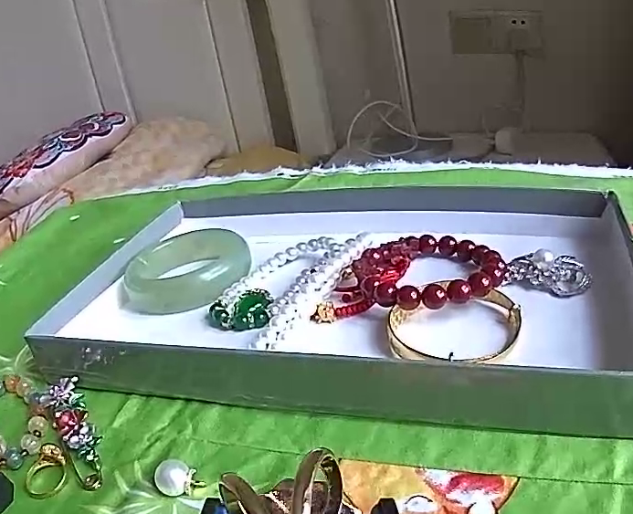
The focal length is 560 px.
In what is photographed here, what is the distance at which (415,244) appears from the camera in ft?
1.016

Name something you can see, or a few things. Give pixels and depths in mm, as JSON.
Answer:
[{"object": "grey tray", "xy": [359, 393], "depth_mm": 203}]

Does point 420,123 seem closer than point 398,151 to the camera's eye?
No

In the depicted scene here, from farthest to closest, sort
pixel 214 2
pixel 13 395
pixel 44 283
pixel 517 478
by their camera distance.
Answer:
pixel 214 2
pixel 44 283
pixel 13 395
pixel 517 478

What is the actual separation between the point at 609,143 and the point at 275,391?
1.021 meters

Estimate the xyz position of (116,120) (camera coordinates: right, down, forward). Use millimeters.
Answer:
(-398, -293, 1080)

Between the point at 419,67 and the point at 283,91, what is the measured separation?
274mm

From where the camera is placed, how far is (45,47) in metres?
1.192

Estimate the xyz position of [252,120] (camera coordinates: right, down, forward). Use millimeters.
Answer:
(-131, -291, 1167)

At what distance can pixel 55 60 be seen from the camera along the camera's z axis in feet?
3.949

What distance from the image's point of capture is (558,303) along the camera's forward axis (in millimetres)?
255

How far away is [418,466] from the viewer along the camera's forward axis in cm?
18.4

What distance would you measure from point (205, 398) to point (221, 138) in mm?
1012

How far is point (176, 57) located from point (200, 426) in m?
1.075

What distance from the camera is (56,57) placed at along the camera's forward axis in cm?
119.8

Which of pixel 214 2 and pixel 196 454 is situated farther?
pixel 214 2

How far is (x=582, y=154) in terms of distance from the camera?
88.9cm

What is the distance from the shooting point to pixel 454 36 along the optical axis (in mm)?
1003
